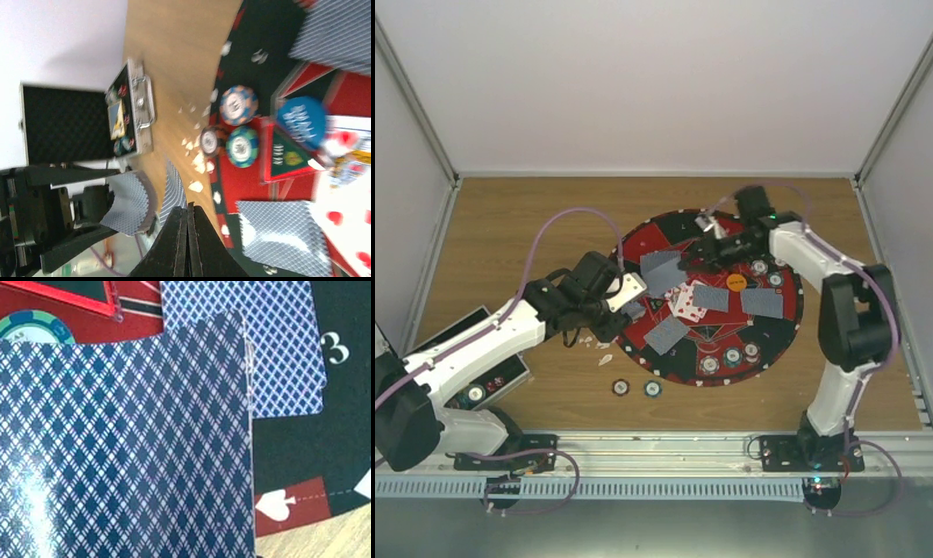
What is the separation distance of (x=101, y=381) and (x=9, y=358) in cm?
1.8

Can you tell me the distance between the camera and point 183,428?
0.309 ft

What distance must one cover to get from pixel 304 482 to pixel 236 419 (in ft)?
0.47

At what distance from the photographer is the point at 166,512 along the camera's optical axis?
0.09 m

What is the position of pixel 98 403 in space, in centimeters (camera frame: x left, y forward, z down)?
(1.7, 9.7, -0.3)

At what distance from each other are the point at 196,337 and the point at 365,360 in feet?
0.51

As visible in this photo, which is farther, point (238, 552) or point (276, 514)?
point (276, 514)

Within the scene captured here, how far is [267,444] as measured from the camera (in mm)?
226

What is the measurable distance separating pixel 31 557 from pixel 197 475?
0.108ft

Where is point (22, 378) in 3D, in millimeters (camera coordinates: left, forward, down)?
(31, 95, -8)

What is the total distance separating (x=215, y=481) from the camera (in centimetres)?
9.1

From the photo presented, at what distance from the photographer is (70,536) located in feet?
0.30

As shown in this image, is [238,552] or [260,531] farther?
[260,531]

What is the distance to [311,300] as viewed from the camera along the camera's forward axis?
22.6 cm

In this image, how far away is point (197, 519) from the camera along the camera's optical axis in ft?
0.30

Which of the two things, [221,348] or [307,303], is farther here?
[307,303]

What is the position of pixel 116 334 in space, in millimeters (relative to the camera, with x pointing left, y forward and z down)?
(30, 222, -37)

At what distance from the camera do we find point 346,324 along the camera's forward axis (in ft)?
0.76

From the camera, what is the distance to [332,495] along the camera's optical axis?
228 millimetres
